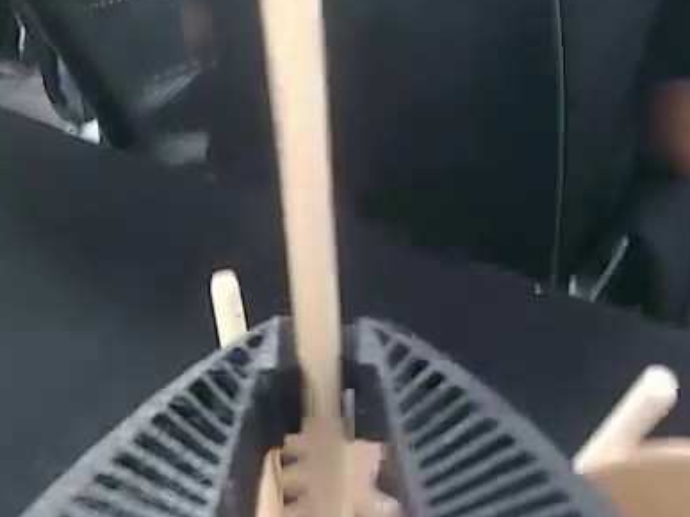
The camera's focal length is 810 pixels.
Compare the depth of the point at <56, 503> and the point at <145, 230>; which is closer to the camera? Answer in a sentence. -> It's the point at <56, 503>.
what is distance of the point at <230, 384> to the camera
Tell me briefly. -> Somewhere near 12.1 cm.
how far away is the point at <164, 114> from the camera in this shot
Tell me briefly. -> Depth: 66.1 cm.
Guess how far the point at <500, 34> is from the lens. Tell me briefly. -> 41.7 cm from the camera.
Is the distance from the camera to the point at <300, 116> greater than the distance to the point at <343, 268>? Reply YES or NO. -> NO
Quick check: how far is the point at <500, 34> from the point at <230, 384>? Tell me briefly. -> Best guess: 33.9 cm.
Estimate the distance that separates the point at <145, 230> and the point at <56, 503>. Tell me briefly. -> Just about 38.4 cm.
